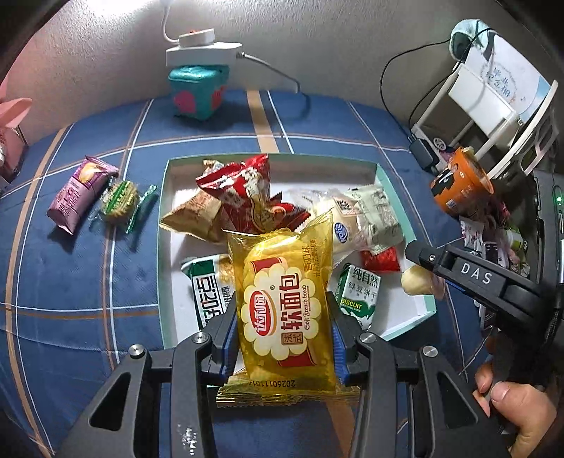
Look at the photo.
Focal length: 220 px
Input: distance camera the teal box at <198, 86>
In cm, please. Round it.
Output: 23 centimeters or so.
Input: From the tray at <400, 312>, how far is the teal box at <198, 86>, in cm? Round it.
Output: I get 40 centimeters.
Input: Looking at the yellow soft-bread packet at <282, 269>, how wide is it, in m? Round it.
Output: Maybe 0.04 meters.
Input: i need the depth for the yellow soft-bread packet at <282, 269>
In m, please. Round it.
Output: Roughly 0.09 meters from the viewpoint.
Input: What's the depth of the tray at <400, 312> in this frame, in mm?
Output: I'd say 229 millimeters.
